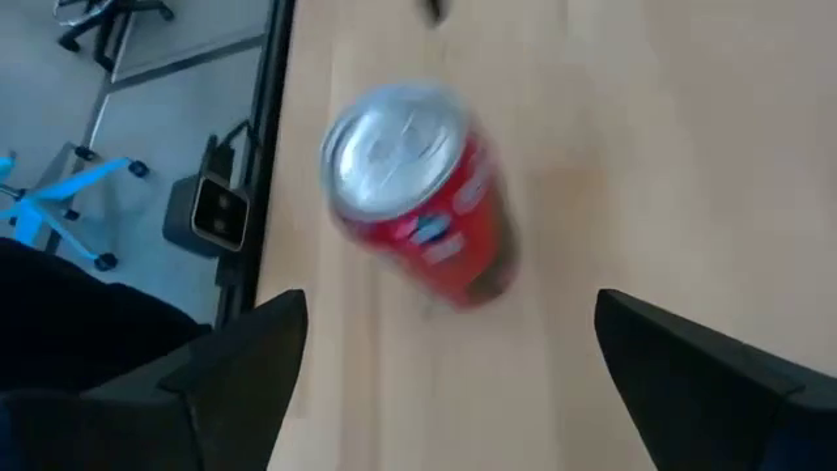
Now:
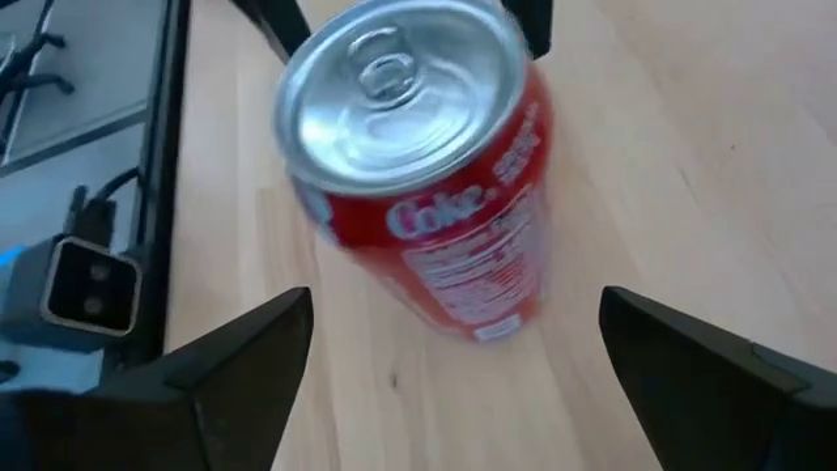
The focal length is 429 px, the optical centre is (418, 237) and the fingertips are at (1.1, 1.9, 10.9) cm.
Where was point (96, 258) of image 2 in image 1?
[222, 191]
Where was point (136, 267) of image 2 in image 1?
[246, 201]
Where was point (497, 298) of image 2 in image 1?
[476, 276]
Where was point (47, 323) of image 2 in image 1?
[192, 232]
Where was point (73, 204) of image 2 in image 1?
[209, 148]
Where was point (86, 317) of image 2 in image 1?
[216, 232]
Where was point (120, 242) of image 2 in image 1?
[235, 180]
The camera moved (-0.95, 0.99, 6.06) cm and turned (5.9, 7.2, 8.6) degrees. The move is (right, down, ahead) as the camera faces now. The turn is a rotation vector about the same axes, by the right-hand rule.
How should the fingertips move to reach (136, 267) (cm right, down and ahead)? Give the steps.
Same point in image 1: (246, 201)
Lens distortion: small
Corrected for the turn = (246, 201) rotated by (-5.9, -7.2, -8.6) degrees = (180, 276)
Shift in x = 180 − 136 = 44 px
Pixels from centre = 180 − 418 = -238 px
Depth = (focal length × move right − pixels from centre × move ahead) / shift = (429 × (-0.95) − (-238) × 6.06) / 44 = (-407.55 − (-1442.28)) / 44 = 1034.73 / 44 = 23.5 cm
Right of the camera ≈ -15.7 cm
Down from the camera ≈ 1.6 cm
From the fingertips = (right, down, depth) − fingertips = (-15.7, 1.6, 23.5) − (1.1, 1.9, 10.9) = (-16.8, -0.3, 12.6) cm
Between the fingers? no
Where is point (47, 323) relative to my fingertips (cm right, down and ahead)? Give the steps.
Same point in image 1: (192, 232)
Lens distortion: small
Corrected for the turn = (192, 232) rotated by (-5.9, -7.2, -8.6) degrees = (121, 319)
Shift in x = 121 − 47 = 74 px
Pixels from centre = 121 − 418 = -297 px
Depth = (focal length × move right − pixels from centre × move ahead) / shift = (429 × (-0.95) − (-297) × 6.06) / 74 = (-407.55 − (-1799.82)) / 74 = 1392.27 / 74 = 18.8 cm
Right of the camera ≈ -16.5 cm
Down from the camera ≈ 3.8 cm
From the fingertips = (right, down, depth) − fingertips = (-16.5, 3.8, 18.8) − (1.1, 1.9, 10.9) = (-17.6, 1.9, 7.9) cm
Between the fingers? no
